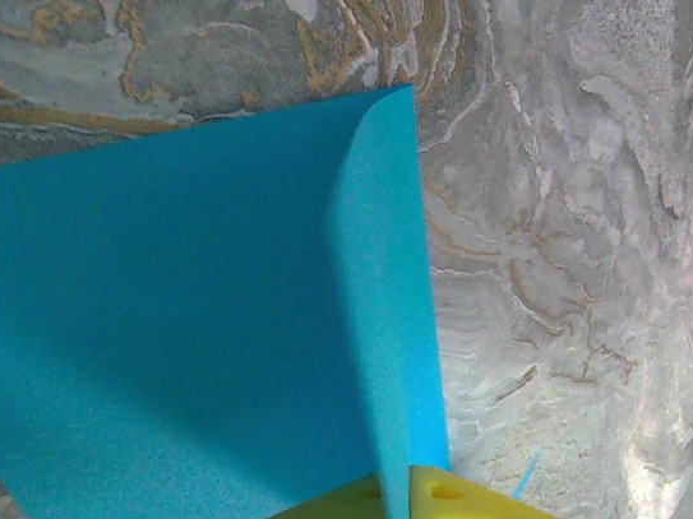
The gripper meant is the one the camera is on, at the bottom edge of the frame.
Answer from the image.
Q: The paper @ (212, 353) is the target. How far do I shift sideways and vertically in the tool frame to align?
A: It's 3.7 centimeters left and 2.2 centimeters up in the gripper's frame.
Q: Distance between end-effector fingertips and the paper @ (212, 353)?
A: 4.6 centimeters in a straight line.
